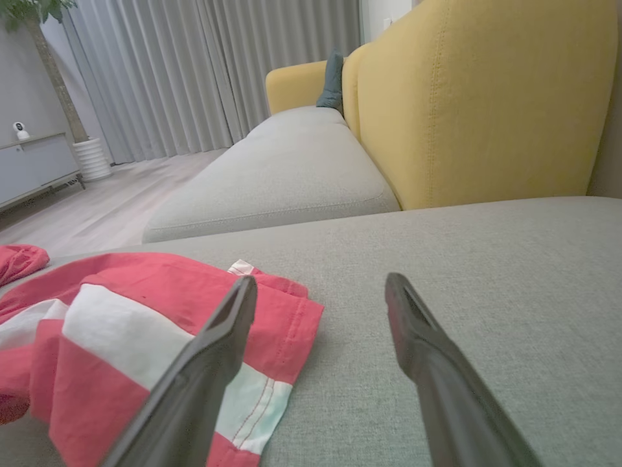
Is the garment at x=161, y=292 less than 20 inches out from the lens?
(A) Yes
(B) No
A
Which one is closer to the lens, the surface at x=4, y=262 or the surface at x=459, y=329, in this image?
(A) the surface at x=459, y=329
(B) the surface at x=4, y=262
A
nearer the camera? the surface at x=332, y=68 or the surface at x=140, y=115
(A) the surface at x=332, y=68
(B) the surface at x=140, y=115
A
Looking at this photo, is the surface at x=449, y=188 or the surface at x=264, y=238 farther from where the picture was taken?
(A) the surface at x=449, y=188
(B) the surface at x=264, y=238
A
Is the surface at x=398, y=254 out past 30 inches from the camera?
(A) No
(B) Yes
A
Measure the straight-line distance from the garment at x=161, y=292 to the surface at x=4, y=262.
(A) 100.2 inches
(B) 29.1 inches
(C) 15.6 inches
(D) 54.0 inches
C
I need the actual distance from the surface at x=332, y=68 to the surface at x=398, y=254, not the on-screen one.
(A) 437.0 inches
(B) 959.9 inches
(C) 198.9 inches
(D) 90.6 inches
D
